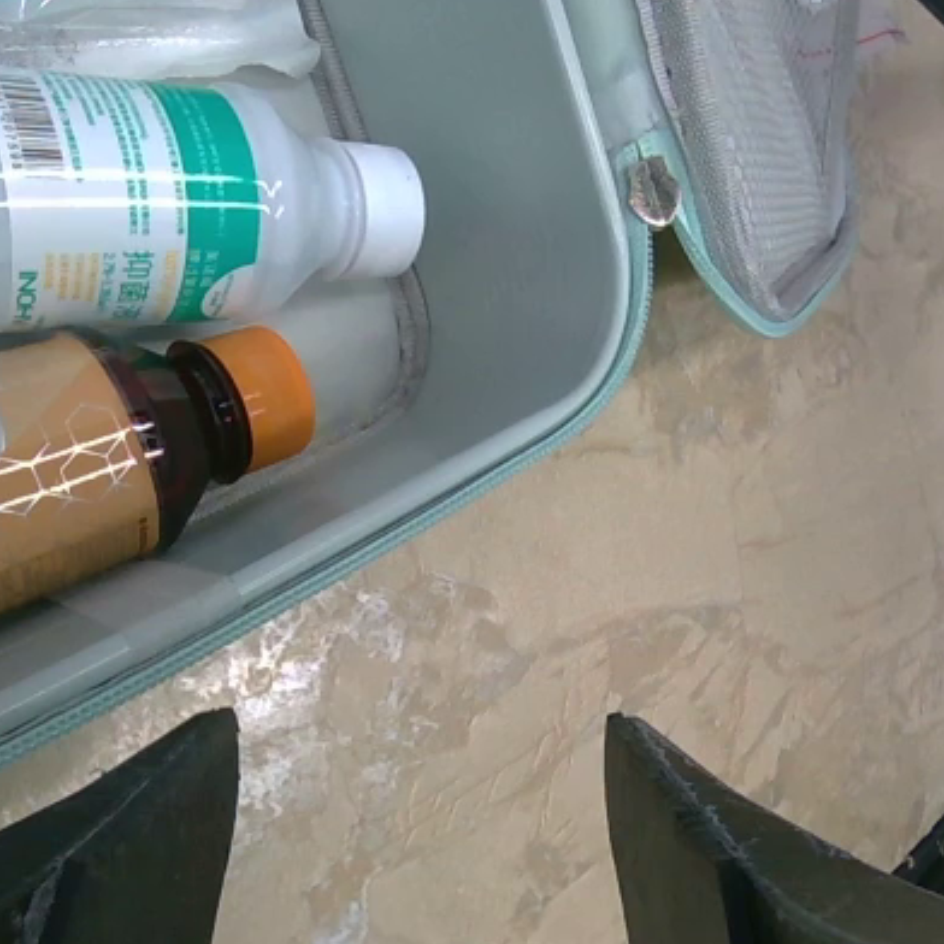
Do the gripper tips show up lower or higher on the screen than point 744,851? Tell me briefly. In the shot, the gripper tips appear higher than point 744,851.
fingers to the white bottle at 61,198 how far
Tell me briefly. The white bottle at 61,198 lies roughly 105mm from the fingertips.
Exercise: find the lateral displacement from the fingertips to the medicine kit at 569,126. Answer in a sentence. Relative to the jaws, the side-to-side position of the medicine kit at 569,126 is 28mm to the right.
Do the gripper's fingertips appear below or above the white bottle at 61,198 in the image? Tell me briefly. In the image, the gripper's fingertips are below the white bottle at 61,198.
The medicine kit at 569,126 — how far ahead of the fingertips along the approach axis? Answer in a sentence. Along the tool axis, the medicine kit at 569,126 sits beyond the tool tip by 109mm.
